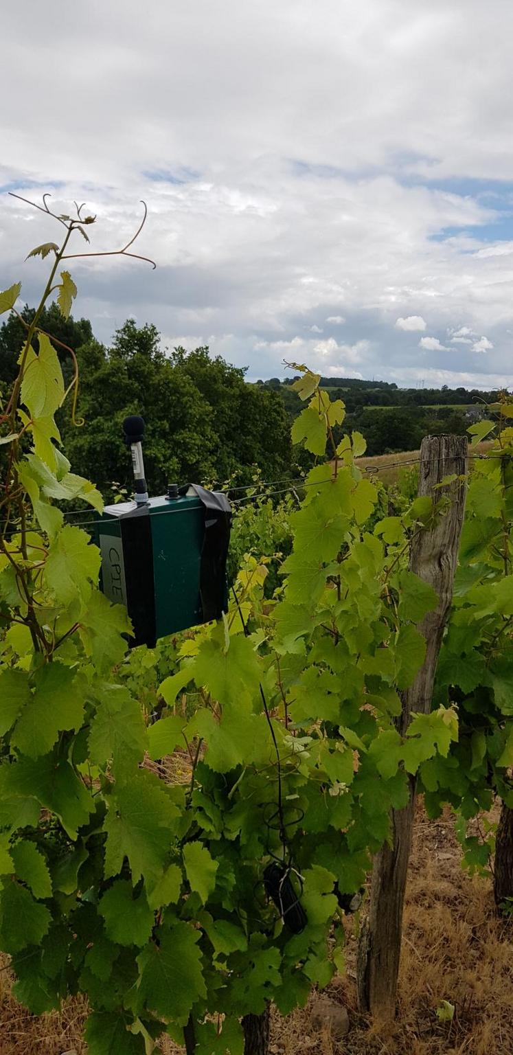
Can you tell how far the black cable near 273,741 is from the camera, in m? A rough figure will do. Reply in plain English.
It's 1.4 m away.
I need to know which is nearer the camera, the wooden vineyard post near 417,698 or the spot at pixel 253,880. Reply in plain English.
The nearer one is the spot at pixel 253,880.
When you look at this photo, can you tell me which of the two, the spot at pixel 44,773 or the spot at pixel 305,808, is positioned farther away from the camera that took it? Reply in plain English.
The spot at pixel 305,808, by depth.
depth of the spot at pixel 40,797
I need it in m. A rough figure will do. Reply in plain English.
1.1 m.
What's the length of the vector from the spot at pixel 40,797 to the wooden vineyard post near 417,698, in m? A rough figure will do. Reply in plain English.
Around 0.9 m, point to point.
